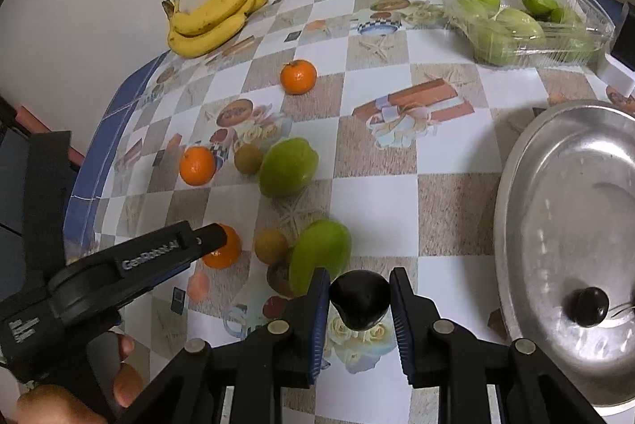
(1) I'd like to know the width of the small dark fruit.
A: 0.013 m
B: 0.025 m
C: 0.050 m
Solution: B: 0.025 m
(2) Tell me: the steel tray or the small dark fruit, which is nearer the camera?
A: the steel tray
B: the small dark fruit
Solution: B: the small dark fruit
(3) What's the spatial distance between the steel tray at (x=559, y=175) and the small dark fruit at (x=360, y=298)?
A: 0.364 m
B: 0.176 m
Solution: B: 0.176 m
